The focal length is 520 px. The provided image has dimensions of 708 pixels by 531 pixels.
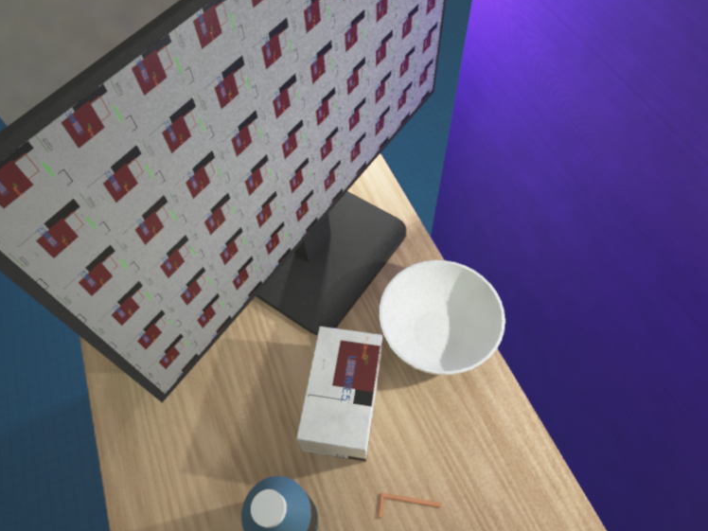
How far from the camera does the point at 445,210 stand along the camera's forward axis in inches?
50.85

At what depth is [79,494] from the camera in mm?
1350

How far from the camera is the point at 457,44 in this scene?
7.233ft

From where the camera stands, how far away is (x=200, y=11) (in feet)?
1.152

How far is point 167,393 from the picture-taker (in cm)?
57.1

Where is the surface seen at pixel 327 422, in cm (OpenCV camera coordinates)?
(-2.9, 17.3, 57.6)

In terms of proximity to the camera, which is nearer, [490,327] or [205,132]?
[205,132]

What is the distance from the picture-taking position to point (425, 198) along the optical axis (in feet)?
5.916

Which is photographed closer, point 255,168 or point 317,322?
point 255,168

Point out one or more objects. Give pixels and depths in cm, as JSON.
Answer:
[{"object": "box", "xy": [341, 394], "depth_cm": 59.1}, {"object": "hex key", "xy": [403, 499], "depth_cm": 59.3}, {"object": "bowl", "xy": [441, 317], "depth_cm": 70.4}, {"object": "monitor", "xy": [212, 167], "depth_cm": 44.4}]

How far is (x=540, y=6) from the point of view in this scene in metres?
0.711

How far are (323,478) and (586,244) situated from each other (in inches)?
20.44

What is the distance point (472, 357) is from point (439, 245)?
78.5cm

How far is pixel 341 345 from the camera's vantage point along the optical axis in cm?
62.1

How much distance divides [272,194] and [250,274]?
0.103 metres

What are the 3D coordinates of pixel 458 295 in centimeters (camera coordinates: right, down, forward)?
(14.0, 4.1, 70.5)

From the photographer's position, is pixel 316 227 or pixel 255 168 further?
pixel 316 227

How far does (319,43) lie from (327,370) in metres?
0.350
